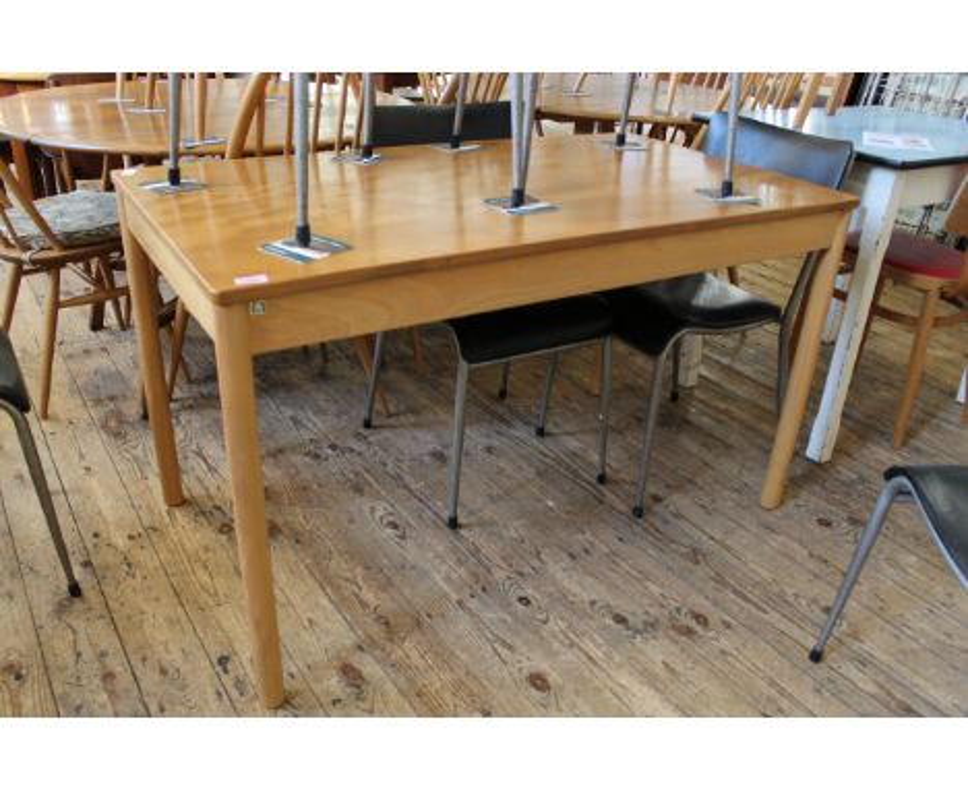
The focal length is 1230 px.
Tell me: the table apron at (522,278) or the chair seat cushion at (685,311), which is nearer the camera?
the table apron

What's the distance from my viewpoint to the small white tag at (898,141), in centimeters?
317 cm

I'm checking: pixel (598,598) further than 600 cm from the camera? True or false?
false

How much is the distance from the chair seat cushion at (685,311) to the table apron at (522,278), in centimeters?
69 cm

